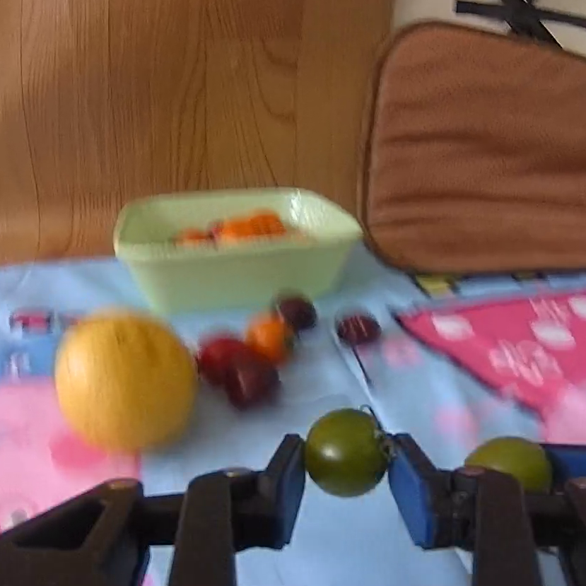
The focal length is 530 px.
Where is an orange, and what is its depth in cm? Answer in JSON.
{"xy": [268, 334], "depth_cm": 28.2}
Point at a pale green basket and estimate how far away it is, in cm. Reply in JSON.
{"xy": [206, 277], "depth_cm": 32.7}
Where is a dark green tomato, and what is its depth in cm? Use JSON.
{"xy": [347, 459], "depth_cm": 13.8}
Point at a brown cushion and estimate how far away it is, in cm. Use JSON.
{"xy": [500, 146], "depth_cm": 53.6}
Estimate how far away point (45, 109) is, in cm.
39.9
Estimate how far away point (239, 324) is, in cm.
33.7
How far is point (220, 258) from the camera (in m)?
0.319
